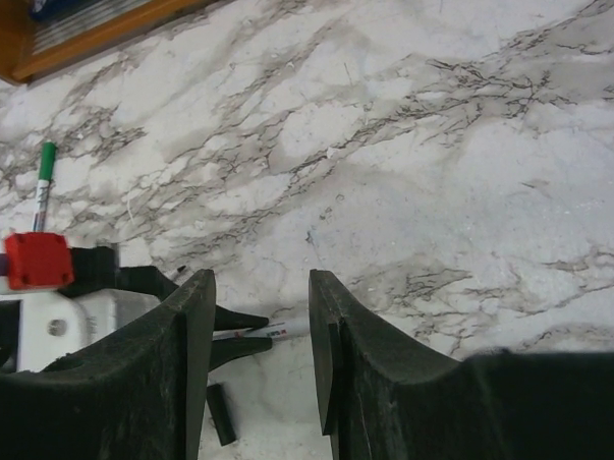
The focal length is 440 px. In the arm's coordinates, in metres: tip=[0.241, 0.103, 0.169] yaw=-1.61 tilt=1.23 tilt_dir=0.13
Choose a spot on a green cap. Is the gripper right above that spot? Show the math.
Green cap: at (47, 156)
Going straight down, the gripper lands at: (377, 319)
Error right in the picture ≈ -0.329 m
Error up in the picture ≈ 0.183 m
Picture right, in the arm's axes = (cos(yaw), sin(yaw)) = (cos(-1.61), sin(-1.61)) = (-0.039, -0.999)
Picture up, in the arm's axes = (-sin(yaw), cos(yaw)) = (0.999, -0.039)
Move = error right × picture right + error up × picture up = -0.329 × (-0.039, -0.999) + 0.183 × (0.999, -0.039) = (0.196, 0.322) m
Target = tip + move = (0.241, 0.103) + (0.196, 0.322) = (0.437, 0.425) m
Distance to move = √(0.196² + 0.322²) = 0.377 m
Lined up (within 0.02 m)? 0.377 ≥ 0.02, so no
